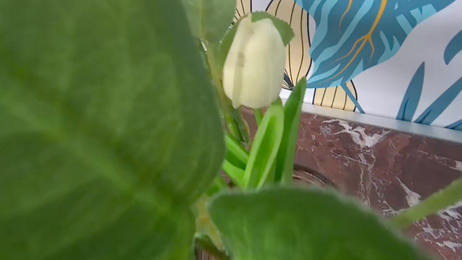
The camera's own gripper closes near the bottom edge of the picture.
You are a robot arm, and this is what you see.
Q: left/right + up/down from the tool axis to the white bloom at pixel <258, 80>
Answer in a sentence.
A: Correction is 5 millimetres right and 34 millimetres up.
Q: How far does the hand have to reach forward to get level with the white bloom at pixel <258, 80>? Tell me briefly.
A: 58 millimetres ahead.
